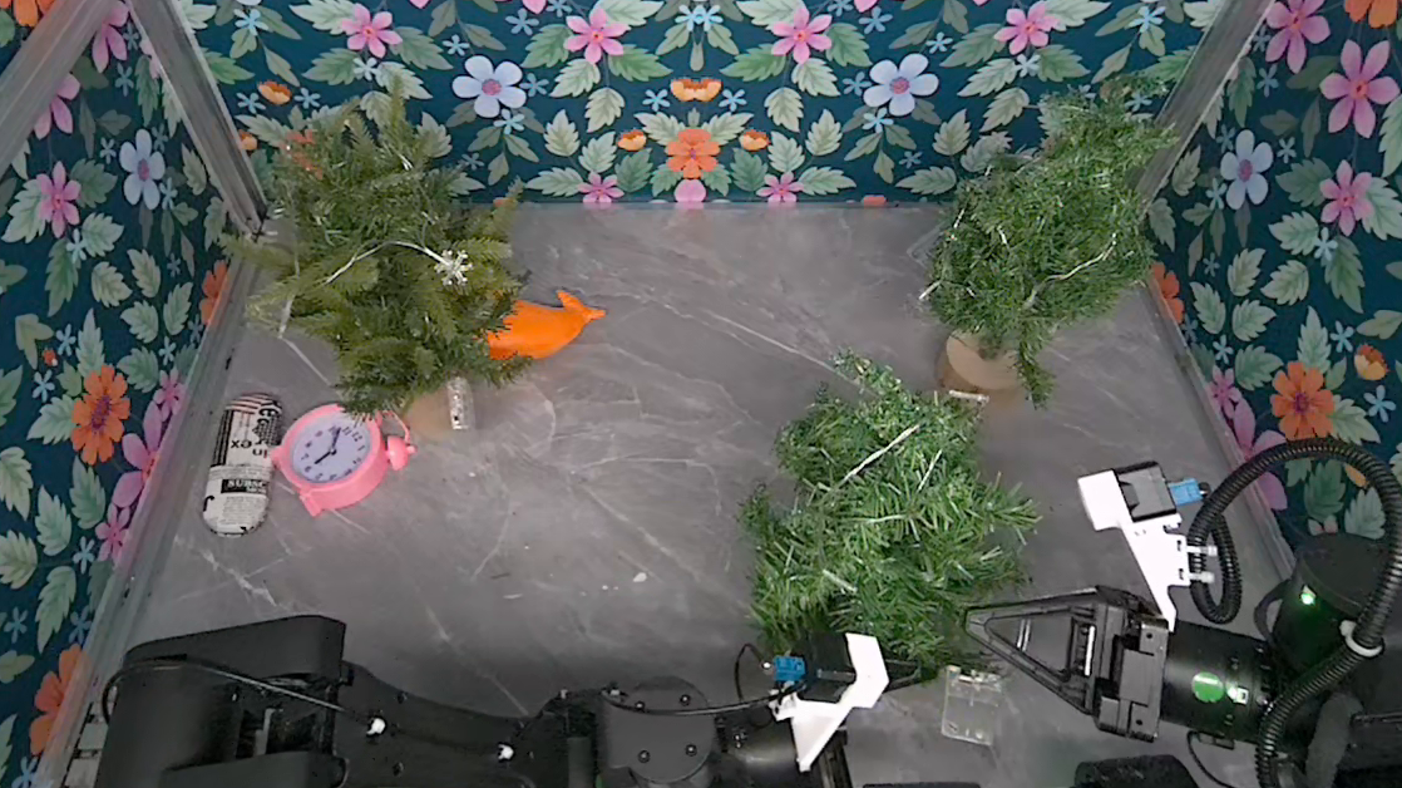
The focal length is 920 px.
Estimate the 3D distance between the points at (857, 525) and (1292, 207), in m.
0.693
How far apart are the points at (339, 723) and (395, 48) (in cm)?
81.1
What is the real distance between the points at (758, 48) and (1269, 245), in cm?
60.3
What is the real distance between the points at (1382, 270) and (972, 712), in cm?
55.9
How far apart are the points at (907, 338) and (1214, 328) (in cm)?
37.7
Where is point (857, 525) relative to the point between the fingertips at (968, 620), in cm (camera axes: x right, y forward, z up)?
-5.5, 5.6, 4.4
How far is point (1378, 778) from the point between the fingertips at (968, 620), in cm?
19.9
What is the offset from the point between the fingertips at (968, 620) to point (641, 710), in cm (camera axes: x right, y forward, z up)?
-20.0, -2.6, -4.3
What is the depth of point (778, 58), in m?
1.099
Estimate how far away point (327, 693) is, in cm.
47.0
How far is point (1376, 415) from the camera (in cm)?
86.6
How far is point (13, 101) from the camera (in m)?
0.777
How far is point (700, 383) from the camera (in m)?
1.061
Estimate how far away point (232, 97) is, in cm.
112.9
